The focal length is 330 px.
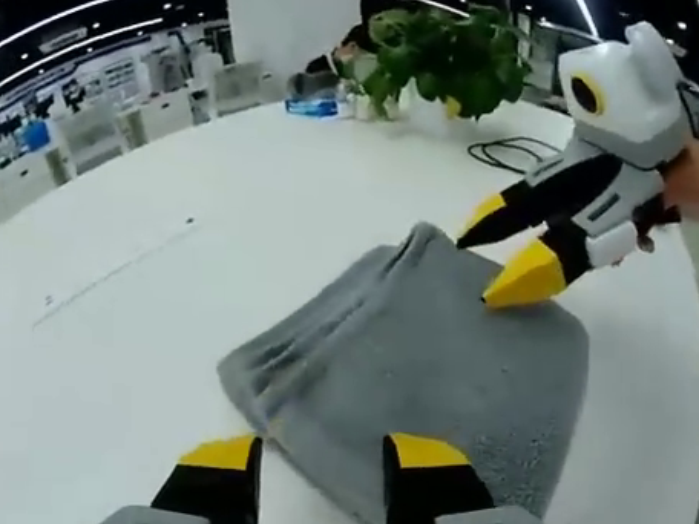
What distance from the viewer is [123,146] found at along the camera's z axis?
1.87 metres

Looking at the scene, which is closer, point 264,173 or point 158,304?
point 158,304

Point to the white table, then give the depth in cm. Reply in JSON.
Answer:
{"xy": [86, 330], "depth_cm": 22.4}

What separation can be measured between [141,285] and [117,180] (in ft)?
1.46

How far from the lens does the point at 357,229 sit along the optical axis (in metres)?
0.34

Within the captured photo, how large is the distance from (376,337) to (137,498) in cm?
17.9

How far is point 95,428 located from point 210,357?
106 mm

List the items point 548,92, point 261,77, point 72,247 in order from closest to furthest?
point 72,247 < point 261,77 < point 548,92

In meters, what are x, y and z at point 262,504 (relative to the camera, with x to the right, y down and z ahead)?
(-0.045, 0.125, 0.130)

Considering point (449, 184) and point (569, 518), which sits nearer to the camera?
point (569, 518)

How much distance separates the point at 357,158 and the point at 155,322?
0.40 m

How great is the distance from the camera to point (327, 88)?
2.386ft

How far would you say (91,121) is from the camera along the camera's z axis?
5.327 ft

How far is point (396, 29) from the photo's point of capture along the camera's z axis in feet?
1.74

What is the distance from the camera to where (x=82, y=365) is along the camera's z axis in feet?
0.63

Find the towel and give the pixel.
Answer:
(431,371)

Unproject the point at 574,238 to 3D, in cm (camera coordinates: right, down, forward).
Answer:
(12.1, -1.6, 14.6)

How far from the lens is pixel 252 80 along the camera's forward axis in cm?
221.8

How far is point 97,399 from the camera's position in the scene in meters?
0.17
